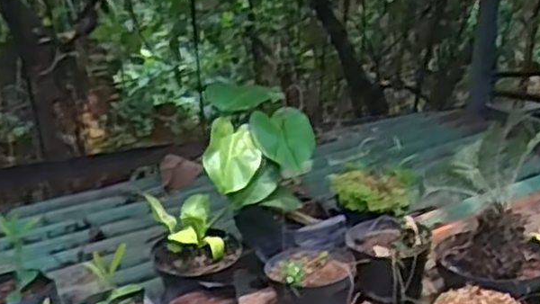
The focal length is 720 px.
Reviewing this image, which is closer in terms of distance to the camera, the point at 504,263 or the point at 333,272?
the point at 504,263

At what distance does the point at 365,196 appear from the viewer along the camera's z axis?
1475mm

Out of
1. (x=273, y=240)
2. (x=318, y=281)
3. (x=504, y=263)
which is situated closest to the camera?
(x=504, y=263)

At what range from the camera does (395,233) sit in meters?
1.407

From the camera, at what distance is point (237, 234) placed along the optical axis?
144.4 cm

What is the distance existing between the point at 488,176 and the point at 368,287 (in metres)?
0.350

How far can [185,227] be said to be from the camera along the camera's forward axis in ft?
4.415

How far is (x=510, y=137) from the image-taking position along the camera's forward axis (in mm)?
1182

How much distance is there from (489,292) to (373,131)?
4.132ft

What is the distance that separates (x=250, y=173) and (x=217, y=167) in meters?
0.063

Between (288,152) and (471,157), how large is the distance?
0.336m

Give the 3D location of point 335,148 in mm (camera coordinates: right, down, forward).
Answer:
(197, -9, 2154)

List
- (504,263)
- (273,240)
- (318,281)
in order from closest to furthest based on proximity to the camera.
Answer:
(504,263) → (318,281) → (273,240)

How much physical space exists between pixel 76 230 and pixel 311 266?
2.210ft

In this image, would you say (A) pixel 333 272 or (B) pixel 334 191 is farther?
(B) pixel 334 191

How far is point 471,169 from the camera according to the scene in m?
1.244

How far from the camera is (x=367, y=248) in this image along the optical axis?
1421mm

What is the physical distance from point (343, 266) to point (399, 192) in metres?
0.263

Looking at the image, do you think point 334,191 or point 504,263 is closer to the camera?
point 504,263

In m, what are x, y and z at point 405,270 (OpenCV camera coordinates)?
(0.242, 0.211, 1.257)

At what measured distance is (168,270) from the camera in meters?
1.347

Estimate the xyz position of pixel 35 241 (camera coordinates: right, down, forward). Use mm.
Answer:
(-543, 210, 1710)

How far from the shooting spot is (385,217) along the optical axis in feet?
4.681
